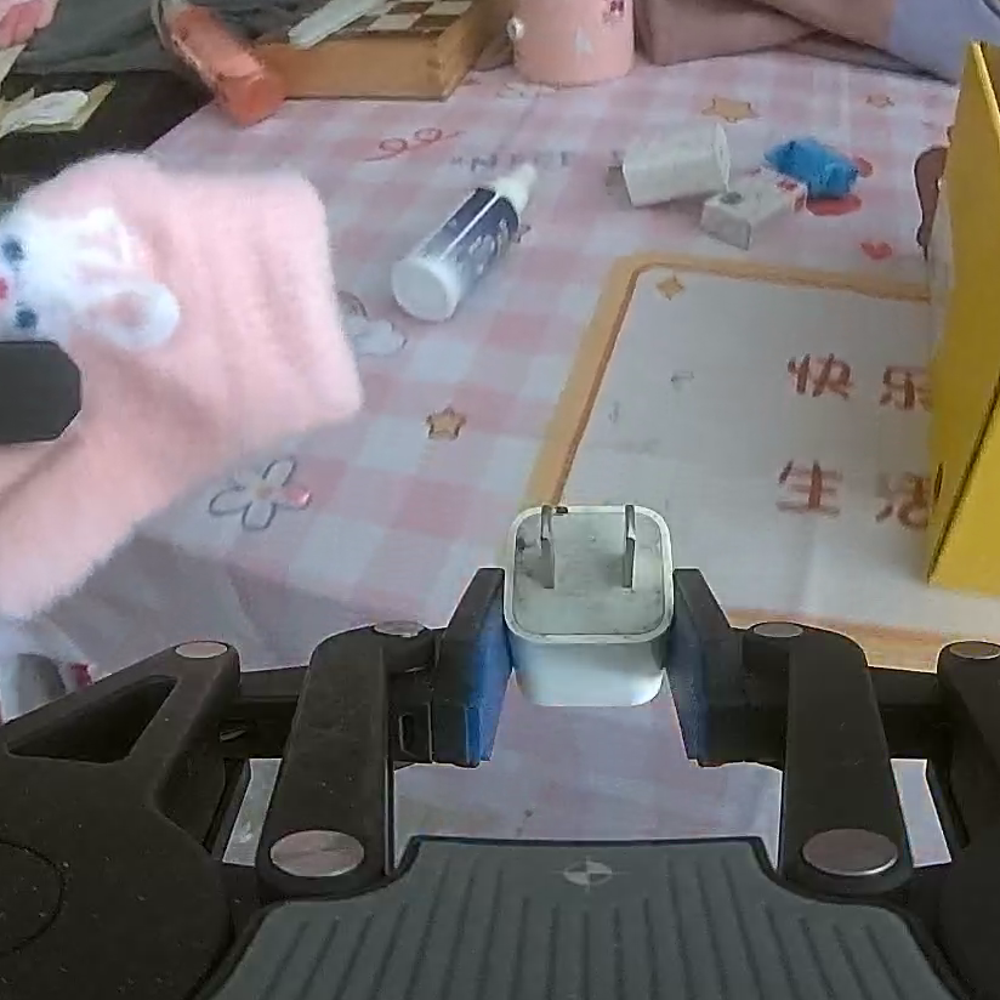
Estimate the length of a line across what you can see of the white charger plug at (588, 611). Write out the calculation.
Physical size ~ 2.8 cm
Endpoints: (588, 506), (588, 705)
Size in the image = 705 - 506 = 199 px
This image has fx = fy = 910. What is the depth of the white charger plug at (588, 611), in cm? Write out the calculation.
Distance = focal length * physical size / size in the image = 910 * 2.8 / 199 = 12.8 cm
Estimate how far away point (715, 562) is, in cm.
29.7
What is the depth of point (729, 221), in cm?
43.8
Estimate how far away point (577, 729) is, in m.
0.29
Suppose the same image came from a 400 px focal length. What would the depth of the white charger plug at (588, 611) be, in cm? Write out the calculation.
Distance = focal length * physical size / size in the image = 400 * 2.8 / 199 = 5.6 cm
